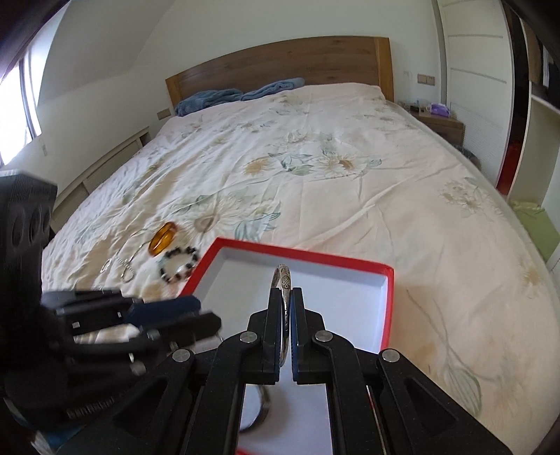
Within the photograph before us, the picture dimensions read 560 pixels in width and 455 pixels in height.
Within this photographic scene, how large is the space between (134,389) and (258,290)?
0.201 meters

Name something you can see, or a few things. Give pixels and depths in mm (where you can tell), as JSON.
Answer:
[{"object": "thin silver bangle", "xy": [284, 280]}, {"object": "nightstand", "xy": [441, 124], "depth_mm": 1036}]

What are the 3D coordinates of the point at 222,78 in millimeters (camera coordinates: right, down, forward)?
(-503, -1277, 1326)

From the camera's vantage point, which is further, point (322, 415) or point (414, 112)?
point (414, 112)

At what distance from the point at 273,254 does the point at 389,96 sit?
1687 millimetres

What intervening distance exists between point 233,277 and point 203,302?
50 millimetres

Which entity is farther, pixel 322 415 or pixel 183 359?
pixel 322 415

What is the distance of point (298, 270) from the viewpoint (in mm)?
245

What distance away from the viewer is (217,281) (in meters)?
0.260

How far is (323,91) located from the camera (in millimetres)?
1029

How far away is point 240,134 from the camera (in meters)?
0.724

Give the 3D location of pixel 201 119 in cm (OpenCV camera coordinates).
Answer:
(-53.9, -77.0, 116.4)

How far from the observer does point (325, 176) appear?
0.388 m

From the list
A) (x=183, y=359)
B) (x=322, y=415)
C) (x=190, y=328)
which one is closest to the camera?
(x=183, y=359)

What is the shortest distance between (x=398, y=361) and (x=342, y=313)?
5.95 inches

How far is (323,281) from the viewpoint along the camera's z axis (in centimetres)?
23.5

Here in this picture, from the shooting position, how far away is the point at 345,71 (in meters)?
1.185

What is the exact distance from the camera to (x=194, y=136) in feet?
2.944
